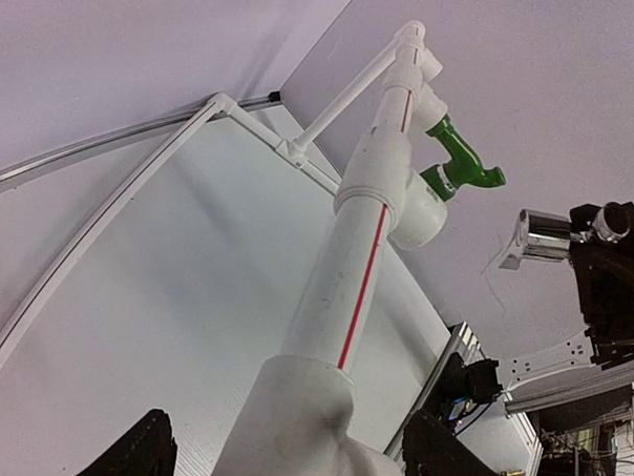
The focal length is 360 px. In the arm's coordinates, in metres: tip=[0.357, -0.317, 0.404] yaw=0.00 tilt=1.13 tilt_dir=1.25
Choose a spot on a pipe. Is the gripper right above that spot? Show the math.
Pipe: pixel (328, 325)
Where the gripper would land: (293, 427)
Offset right in the picture: about 0.013 m
Offset up in the picture: about 0.034 m
Picture right, in the arm's axes = (cos(yaw), sin(yaw)) = (cos(0.00), sin(0.00)) = (1.000, 0.000)
Picture up, in the arm's axes = (-sin(yaw), cos(yaw)) = (0.000, 1.000)
Move = offset right * picture right + offset up * picture up = 0.013 * (1.000, 0.000) + 0.034 * (0.000, 1.000) = (0.013, 0.034) m
Target = tip + move = (0.357, -0.317) + (0.013, 0.034) = (0.370, -0.283) m
Distance to move = sqrt(0.013^2 + 0.034^2) = 0.036 m
Lined up (within 0.02 m)? 0.036 >= 0.02, so no
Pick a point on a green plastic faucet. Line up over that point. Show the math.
Green plastic faucet: pixel (463, 170)
Where the gripper would land: (293, 427)
Offset right in the picture: about 0.193 m
Offset up in the picture: about 0.217 m
Picture right, in the arm's axes = (cos(yaw), sin(yaw)) = (cos(0.00), sin(0.00)) = (1.000, 0.000)
Picture up, in the arm's axes = (-sin(yaw), cos(yaw)) = (0.000, 1.000)
Move = offset right * picture right + offset up * picture up = 0.193 * (1.000, 0.000) + 0.217 * (0.000, 1.000) = (0.193, 0.217) m
Target = tip + move = (0.357, -0.317) + (0.193, 0.217) = (0.550, -0.100) m
Distance to move = sqrt(0.193^2 + 0.217^2) = 0.290 m
Lined up to begin with (within 0.02 m)? 0.290 >= 0.02, so no
